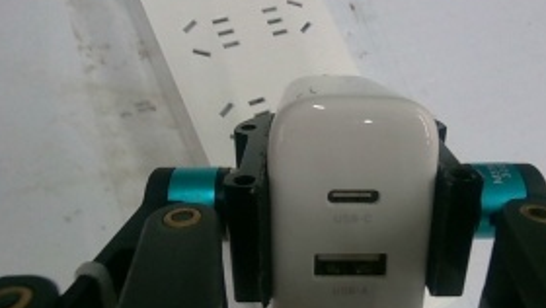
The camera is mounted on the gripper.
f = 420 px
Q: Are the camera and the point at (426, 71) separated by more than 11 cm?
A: yes
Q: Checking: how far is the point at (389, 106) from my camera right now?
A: 8.5 cm
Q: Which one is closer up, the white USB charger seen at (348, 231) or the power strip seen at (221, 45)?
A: the white USB charger
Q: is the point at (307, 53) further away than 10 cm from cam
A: yes
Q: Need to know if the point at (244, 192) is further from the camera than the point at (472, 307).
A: no
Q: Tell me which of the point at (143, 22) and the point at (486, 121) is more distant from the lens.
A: the point at (486, 121)
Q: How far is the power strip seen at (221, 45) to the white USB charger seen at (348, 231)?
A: 12.8 cm
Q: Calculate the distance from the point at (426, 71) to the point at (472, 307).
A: 14.0 cm
